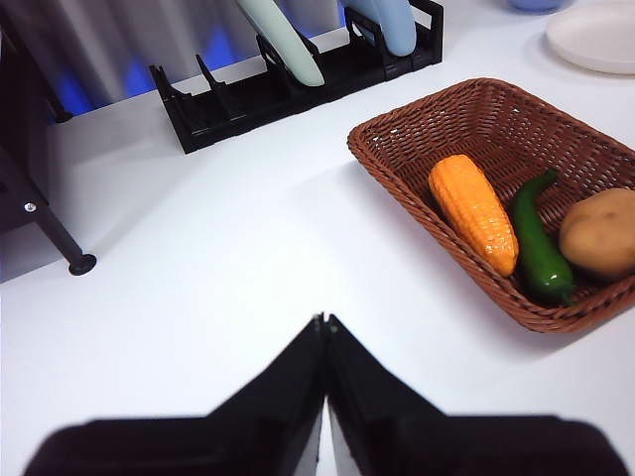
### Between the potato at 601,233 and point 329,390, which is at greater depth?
The potato at 601,233

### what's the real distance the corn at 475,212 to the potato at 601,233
9.0 centimetres

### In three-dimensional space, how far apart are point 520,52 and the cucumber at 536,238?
42.9 centimetres

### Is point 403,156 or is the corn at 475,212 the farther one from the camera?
Point 403,156

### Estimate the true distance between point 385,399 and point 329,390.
2.8 centimetres

